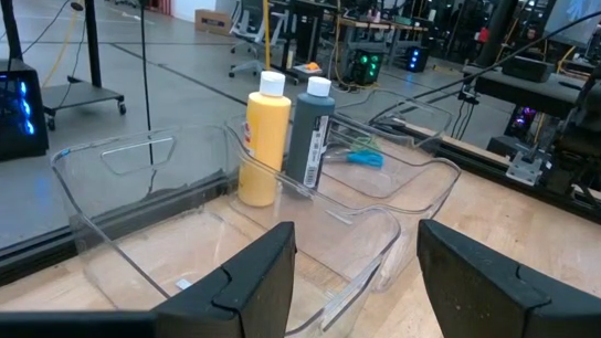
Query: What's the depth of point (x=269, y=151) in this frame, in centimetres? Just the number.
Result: 43.0
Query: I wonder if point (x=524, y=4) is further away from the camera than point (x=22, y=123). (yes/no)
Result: no
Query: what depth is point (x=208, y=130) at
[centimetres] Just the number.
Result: 41.3
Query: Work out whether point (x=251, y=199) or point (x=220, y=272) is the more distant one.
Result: point (x=251, y=199)
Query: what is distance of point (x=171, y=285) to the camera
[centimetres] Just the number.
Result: 33.5
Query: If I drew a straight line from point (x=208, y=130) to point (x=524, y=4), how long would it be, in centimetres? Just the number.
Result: 104.7
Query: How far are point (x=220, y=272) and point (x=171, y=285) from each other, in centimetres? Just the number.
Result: 29.4
